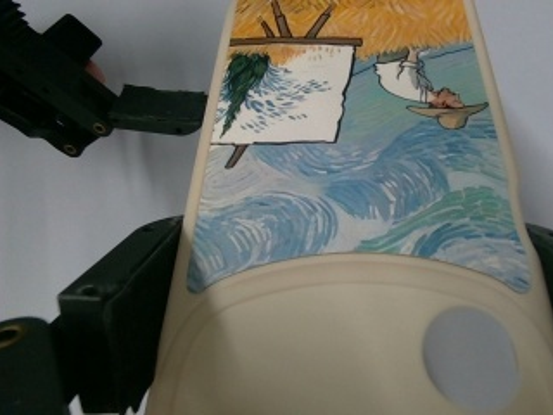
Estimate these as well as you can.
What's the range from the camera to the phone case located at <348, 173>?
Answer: Somewhere near 7.6cm.
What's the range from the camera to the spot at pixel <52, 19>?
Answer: Somewhere near 31.5cm.
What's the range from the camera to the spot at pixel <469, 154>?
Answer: Somewhere near 7.4cm.
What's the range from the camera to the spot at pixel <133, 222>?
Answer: Somewhere near 21.6cm.
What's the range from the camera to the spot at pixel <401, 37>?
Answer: Somewhere near 9.0cm.
